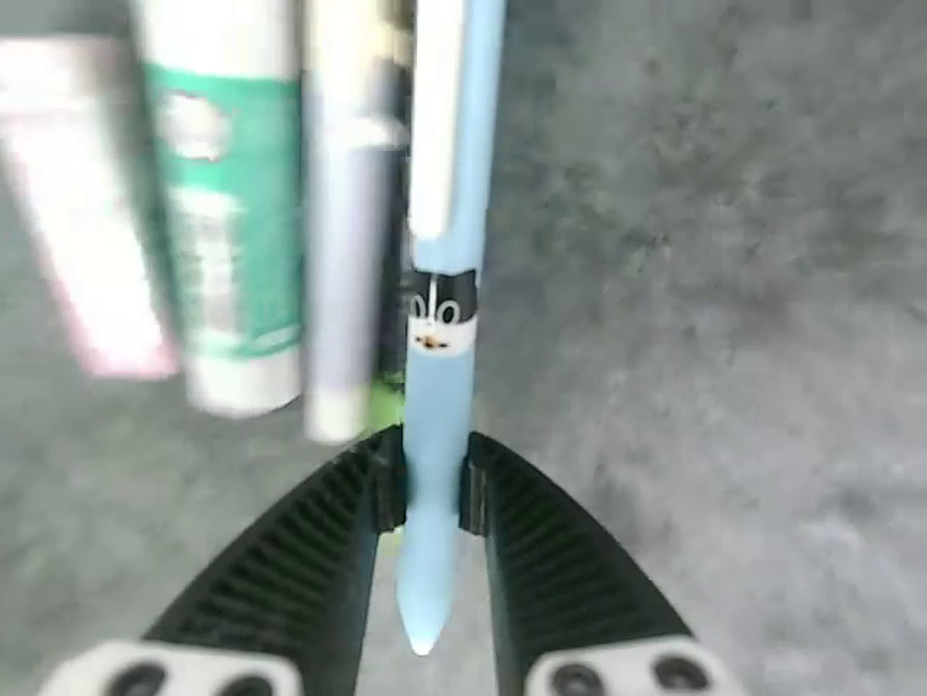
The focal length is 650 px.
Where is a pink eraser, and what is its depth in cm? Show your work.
Position in the image: (80, 203)
Edge pixels: (51, 35), (109, 375)
Size in pixels = sqrt((109 - 51)^2 + (375 - 35)^2) = 345 px
True size ≈ 6.3 cm
Depth = focal length * true size / size in pixels = 650 * 6.3 / 345 = 11.9 cm
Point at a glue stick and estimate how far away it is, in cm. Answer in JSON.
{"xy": [225, 203], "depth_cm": 11.2}
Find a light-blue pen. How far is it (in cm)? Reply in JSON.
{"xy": [438, 350], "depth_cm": 11.5}
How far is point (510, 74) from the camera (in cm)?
11.2
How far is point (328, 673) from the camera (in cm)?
8.2
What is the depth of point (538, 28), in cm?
10.8
